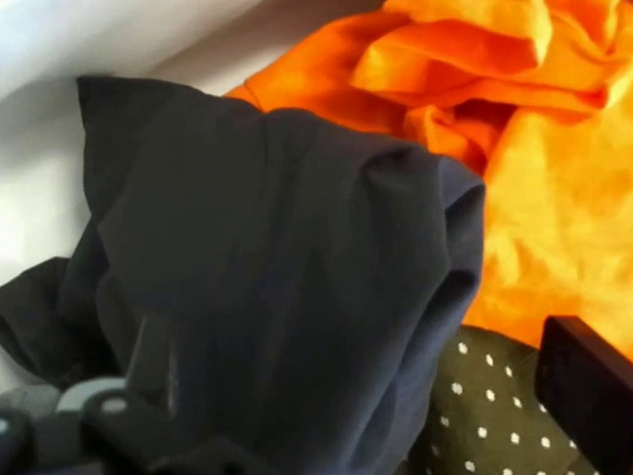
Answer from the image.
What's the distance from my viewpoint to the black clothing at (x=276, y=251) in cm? The camera sees the black clothing at (x=276, y=251) at a depth of 20.1 centimetres.
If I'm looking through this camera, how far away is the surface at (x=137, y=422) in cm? The surface at (x=137, y=422) lies at roughly 10.7 centimetres from the camera.
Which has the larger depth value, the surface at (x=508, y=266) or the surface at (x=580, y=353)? When the surface at (x=508, y=266) and the surface at (x=580, y=353) are compared by camera distance, the farther is the surface at (x=508, y=266).
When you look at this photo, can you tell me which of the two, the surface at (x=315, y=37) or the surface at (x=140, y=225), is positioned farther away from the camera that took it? Measured from the camera, the farther of the surface at (x=315, y=37) and the surface at (x=140, y=225) is the surface at (x=315, y=37).
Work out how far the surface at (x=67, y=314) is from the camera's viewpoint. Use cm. The range from the camera to the surface at (x=67, y=314) is 27.8 centimetres.
